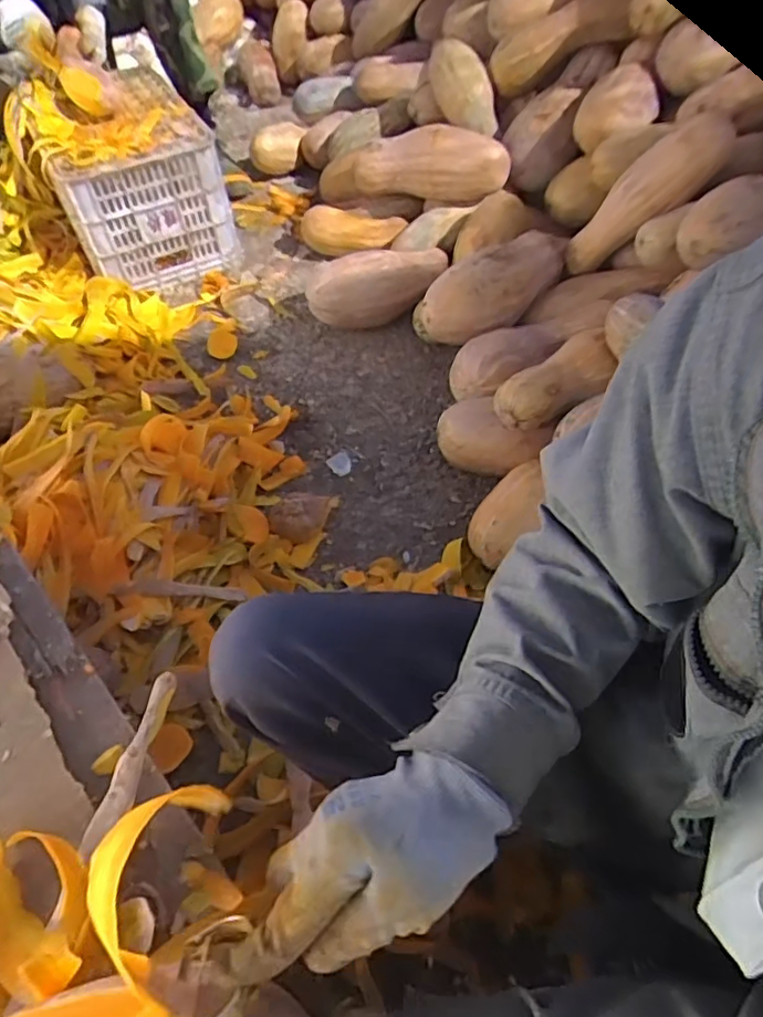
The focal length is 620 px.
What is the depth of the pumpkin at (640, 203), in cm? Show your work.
Opposite edges: (566, 263), (731, 121)
Physical size ≈ 37.4 cm
Size in the image = √((731 − 566)² + (263 − 121)²) = 218 px
Depth = focal length × physical size / size in the image = 620 × 37.4 / 218 = 106.4 cm
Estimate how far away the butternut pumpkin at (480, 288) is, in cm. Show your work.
Opposite edges: (413, 322), (564, 261)
Physical size ≈ 30.1 cm
Size in the image = √((564 − 413)² + (322 − 261)²) = 163 px
Depth = focal length × physical size / size in the image = 620 × 30.1 / 163 = 114.5 cm
